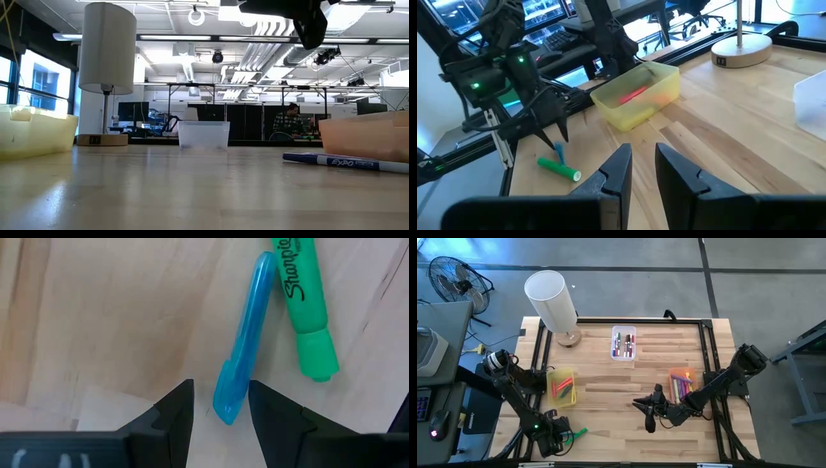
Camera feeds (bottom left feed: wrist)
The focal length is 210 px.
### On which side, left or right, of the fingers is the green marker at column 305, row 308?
right

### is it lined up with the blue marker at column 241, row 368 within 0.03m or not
yes

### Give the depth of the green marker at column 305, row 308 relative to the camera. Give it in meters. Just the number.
0.097

